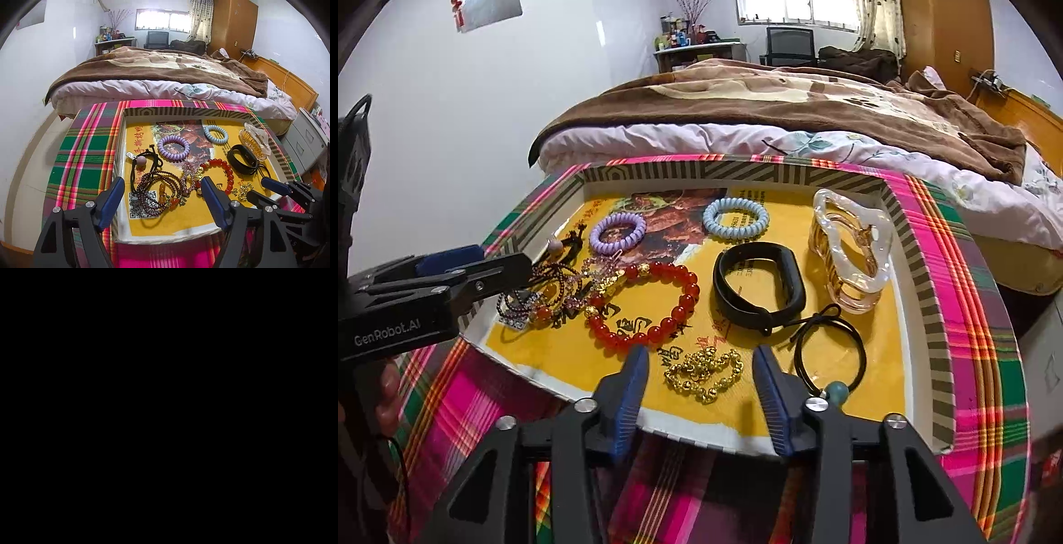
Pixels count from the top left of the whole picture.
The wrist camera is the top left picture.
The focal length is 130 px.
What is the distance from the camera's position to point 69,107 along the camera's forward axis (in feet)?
1.686

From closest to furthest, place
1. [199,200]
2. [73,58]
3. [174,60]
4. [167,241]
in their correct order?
1. [167,241]
2. [199,200]
3. [174,60]
4. [73,58]

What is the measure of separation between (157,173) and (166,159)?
0.029m

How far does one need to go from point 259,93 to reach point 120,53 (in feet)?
3.836

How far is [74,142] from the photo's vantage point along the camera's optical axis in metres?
0.213

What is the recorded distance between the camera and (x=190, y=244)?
0.120 meters

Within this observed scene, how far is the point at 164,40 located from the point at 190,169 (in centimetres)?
271.2

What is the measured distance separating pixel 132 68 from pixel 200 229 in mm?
830

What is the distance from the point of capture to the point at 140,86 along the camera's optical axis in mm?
537

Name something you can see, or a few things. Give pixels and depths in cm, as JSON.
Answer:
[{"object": "tray", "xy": [185, 112], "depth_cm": 26.7}, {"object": "bed", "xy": [165, 68], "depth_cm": 74.0}, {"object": "plaid cloth", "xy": [82, 156], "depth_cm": 19.4}]

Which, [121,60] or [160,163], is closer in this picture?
[160,163]

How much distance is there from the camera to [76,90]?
47.1 centimetres

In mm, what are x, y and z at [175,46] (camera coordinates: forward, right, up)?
(1829, 230, 1811)

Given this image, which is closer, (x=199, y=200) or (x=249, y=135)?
(x=199, y=200)

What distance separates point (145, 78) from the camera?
1.884ft

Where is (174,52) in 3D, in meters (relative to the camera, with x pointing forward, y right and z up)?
(1.459, 0.162, 1.304)

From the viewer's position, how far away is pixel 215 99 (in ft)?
1.837

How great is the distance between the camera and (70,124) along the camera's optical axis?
984mm
